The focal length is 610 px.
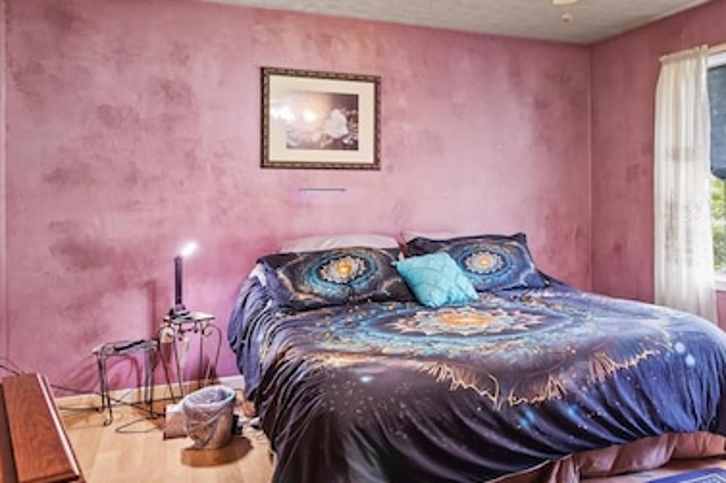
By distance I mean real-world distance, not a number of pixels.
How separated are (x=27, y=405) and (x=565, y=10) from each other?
344 cm

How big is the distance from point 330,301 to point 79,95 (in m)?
1.85

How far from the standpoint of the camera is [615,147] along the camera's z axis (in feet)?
14.1

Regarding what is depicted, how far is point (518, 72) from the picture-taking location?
440 centimetres

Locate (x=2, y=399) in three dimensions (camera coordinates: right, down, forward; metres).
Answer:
(-0.75, 0.33, 1.45)

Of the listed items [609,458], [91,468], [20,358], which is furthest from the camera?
[20,358]

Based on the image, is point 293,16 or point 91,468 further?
point 293,16

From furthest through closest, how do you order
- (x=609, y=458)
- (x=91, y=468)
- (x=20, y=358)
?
(x=20, y=358)
(x=91, y=468)
(x=609, y=458)

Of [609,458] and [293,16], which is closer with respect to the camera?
[609,458]

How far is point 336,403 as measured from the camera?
2.02 meters

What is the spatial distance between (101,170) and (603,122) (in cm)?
340

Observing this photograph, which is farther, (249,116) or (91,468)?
(249,116)

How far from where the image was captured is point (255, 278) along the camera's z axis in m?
3.62

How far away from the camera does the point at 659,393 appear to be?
2.34 meters

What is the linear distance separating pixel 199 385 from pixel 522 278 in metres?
2.06

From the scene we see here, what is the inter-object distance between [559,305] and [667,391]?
0.80m

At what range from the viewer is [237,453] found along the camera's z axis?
3.04 meters

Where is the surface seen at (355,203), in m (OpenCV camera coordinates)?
(-0.04, -0.26, 4.14)

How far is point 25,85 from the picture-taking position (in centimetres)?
356

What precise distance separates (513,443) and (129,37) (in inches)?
121

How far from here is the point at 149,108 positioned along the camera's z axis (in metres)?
3.76

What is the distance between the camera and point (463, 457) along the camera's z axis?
2.09 metres

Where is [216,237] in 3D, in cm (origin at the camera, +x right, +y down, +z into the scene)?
(-87, -3, 392)
